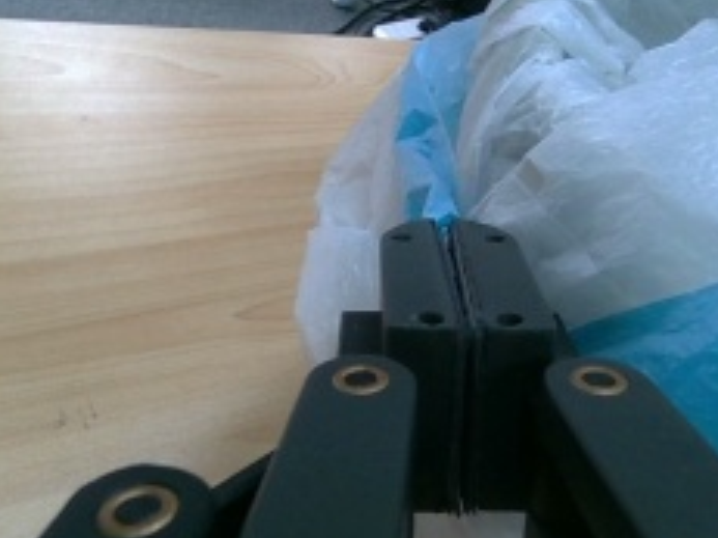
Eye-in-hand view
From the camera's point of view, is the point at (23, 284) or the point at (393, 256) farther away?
point at (23, 284)
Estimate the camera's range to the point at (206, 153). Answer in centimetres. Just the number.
36.5
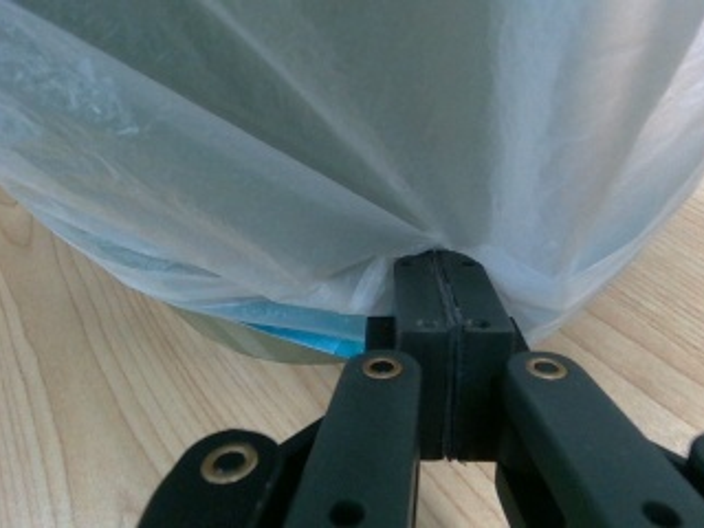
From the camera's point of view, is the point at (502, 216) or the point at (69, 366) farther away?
point at (69, 366)
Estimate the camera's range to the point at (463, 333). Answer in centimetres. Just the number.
7.7
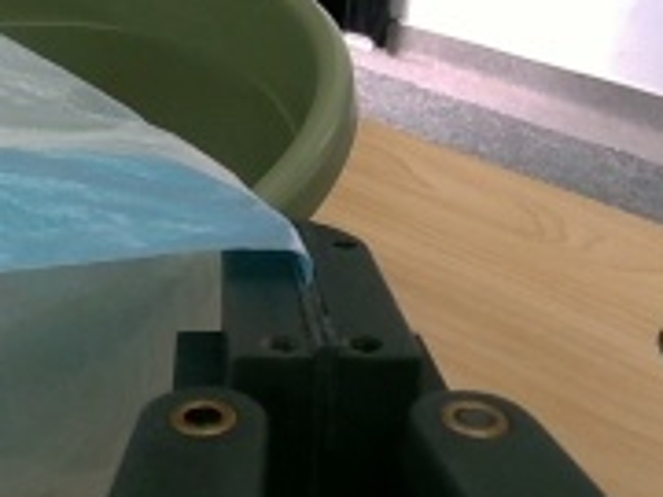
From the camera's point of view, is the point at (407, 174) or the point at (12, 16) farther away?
point at (407, 174)
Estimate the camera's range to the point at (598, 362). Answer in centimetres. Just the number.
38.9
